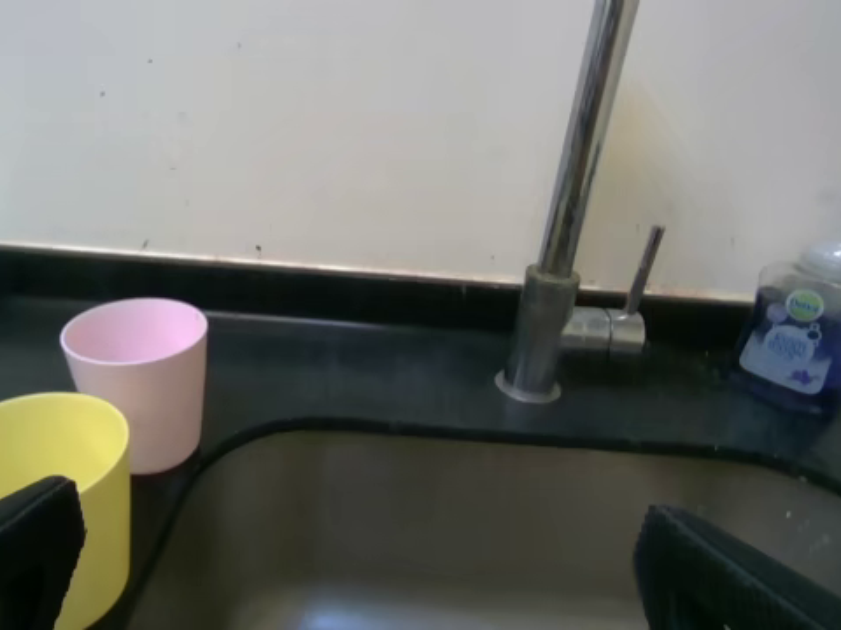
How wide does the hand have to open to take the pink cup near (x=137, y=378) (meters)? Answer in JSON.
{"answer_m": 0.067}

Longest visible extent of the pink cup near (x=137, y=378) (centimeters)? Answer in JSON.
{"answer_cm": 10.4}

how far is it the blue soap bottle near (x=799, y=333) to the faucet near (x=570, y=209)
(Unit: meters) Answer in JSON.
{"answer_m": 0.211}

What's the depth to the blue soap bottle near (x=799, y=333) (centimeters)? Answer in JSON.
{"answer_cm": 42.5}

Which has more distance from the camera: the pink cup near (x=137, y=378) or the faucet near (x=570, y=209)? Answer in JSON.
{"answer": "faucet"}

